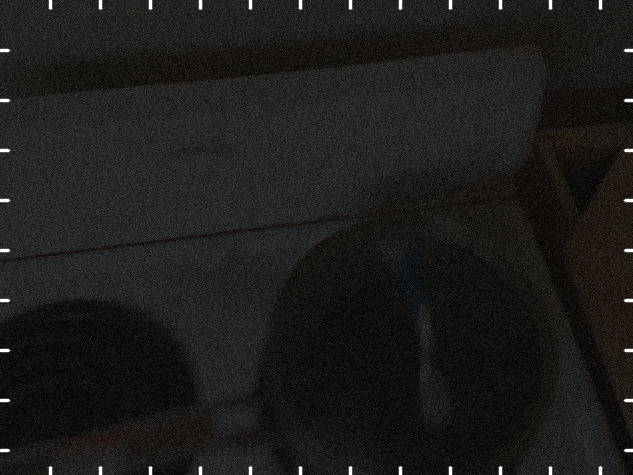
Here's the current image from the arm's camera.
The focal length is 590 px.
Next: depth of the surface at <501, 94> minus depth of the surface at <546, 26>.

-8.8 centimeters

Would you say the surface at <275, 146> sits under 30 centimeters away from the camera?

nope

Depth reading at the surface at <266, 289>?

47.7 centimeters

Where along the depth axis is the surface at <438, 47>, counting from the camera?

53.0 centimeters

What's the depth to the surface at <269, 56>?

50.8 centimeters

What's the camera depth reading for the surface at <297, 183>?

47.9 centimeters

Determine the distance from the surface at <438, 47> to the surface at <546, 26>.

9.9 centimeters

